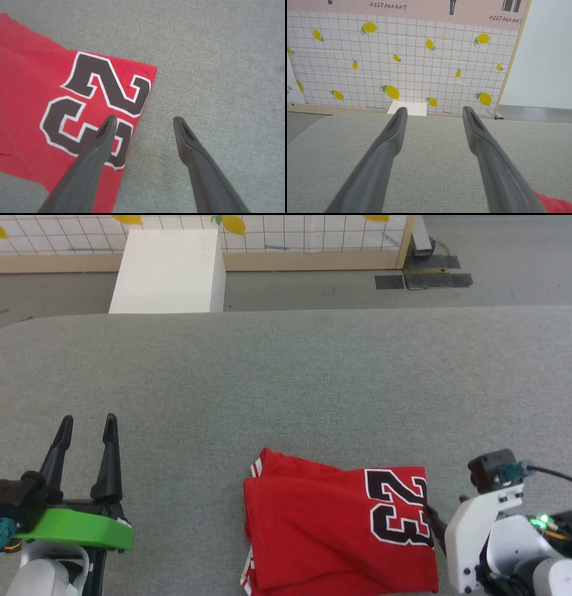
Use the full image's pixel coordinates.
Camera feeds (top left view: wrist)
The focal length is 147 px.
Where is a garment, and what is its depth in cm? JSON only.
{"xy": [8, 104], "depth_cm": 14.0}
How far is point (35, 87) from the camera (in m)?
0.139
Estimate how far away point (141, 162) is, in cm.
14.5
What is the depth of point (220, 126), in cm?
14.4
